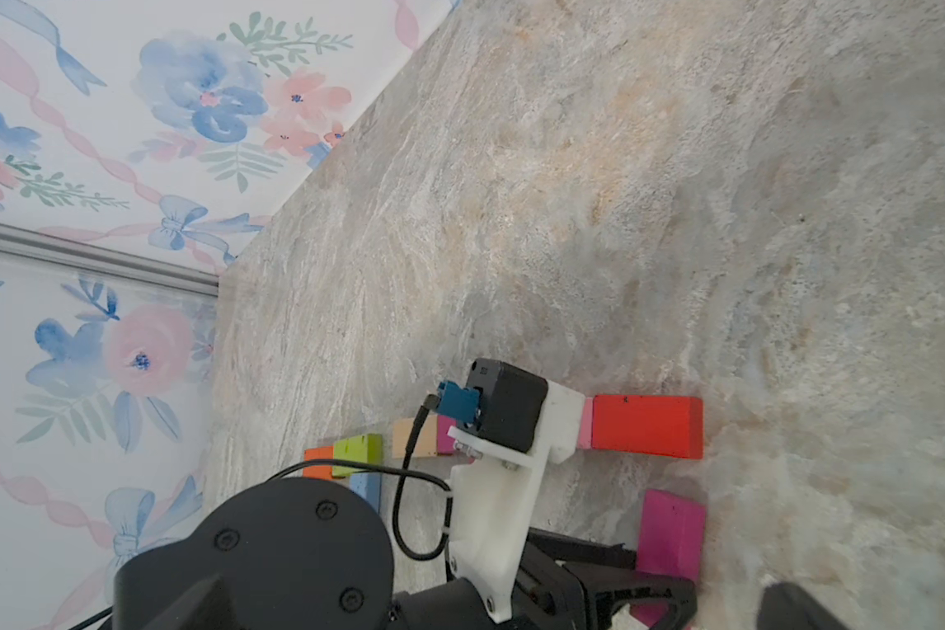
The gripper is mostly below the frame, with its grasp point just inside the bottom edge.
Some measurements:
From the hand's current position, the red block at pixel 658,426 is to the right.
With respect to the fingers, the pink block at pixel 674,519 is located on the right.
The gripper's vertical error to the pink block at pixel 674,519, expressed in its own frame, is 0.13 metres down.
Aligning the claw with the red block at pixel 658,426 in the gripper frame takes 0.08 metres right and 0.10 metres down.
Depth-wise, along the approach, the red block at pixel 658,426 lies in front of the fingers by 0.18 metres.
